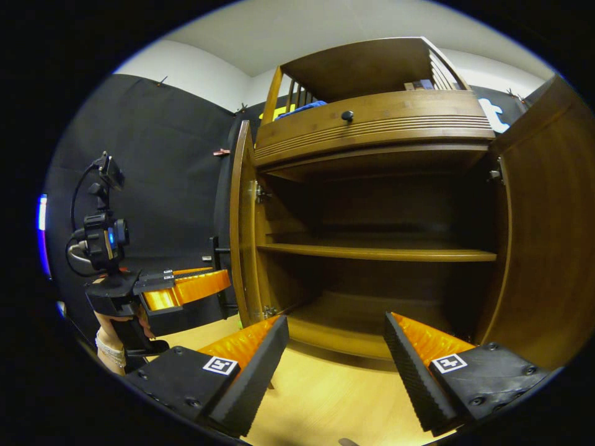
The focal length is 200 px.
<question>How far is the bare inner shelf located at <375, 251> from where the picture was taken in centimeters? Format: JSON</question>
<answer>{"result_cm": 35.5}</answer>
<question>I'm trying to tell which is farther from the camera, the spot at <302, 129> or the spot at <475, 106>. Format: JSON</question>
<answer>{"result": "spot at <302, 129>"}</answer>
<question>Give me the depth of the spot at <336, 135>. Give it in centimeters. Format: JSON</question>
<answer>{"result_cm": 37.5}</answer>
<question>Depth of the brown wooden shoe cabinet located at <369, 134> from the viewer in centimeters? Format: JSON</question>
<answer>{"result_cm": 33.2}</answer>
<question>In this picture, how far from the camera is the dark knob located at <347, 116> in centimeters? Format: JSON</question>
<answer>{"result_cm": 34.4}</answer>
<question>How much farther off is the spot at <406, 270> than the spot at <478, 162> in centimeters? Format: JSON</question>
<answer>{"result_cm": 31.6}</answer>
